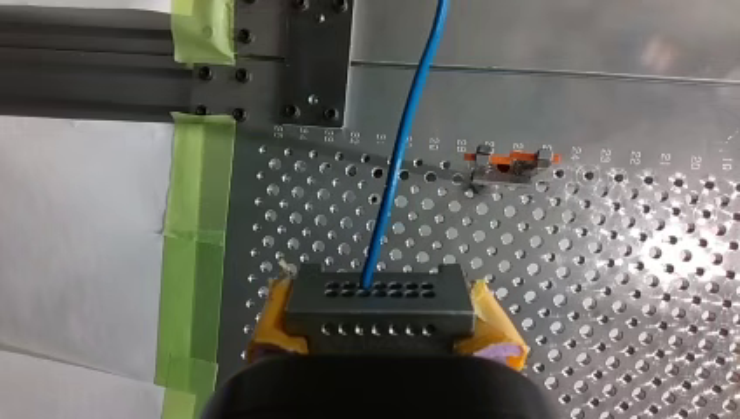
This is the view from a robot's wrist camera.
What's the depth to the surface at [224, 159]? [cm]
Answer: 41 centimetres
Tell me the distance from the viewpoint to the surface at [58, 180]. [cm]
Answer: 43 centimetres
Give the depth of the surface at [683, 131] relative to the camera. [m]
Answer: 0.37 metres
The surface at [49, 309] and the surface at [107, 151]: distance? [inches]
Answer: 6 inches
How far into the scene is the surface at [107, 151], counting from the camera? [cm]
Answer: 43 centimetres
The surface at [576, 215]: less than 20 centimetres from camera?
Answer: no
